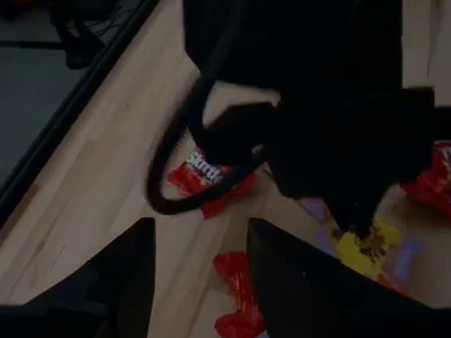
To start with the leftmost of the two items in the image, which should the arm pick up, the red wrapper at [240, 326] or the red candy packet at [442, 187]?
the red wrapper
Reading this image like a line of Arabic text, which would you reach first, the red candy packet at [442, 187] or the red wrapper?
the red candy packet
